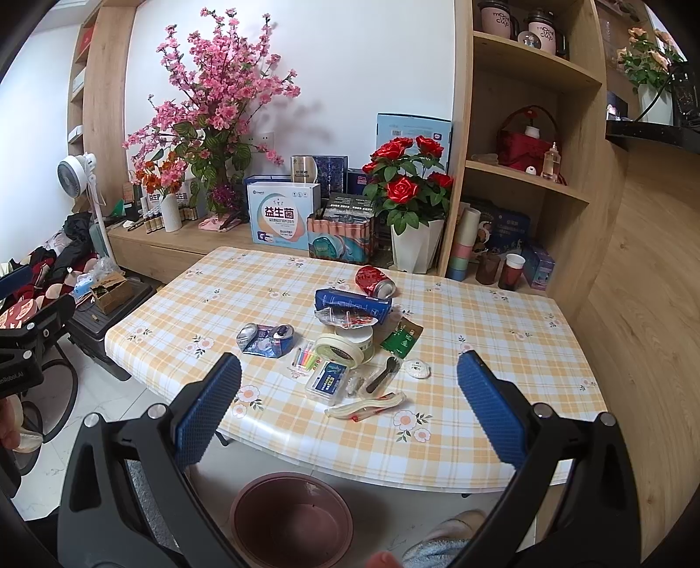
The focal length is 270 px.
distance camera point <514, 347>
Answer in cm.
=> 52.9cm
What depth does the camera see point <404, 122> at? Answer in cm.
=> 83.6cm
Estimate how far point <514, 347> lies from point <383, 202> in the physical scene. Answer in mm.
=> 548mm
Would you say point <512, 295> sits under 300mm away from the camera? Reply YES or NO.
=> NO
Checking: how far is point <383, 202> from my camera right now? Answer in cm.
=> 79.4cm
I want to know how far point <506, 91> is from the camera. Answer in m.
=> 0.679m
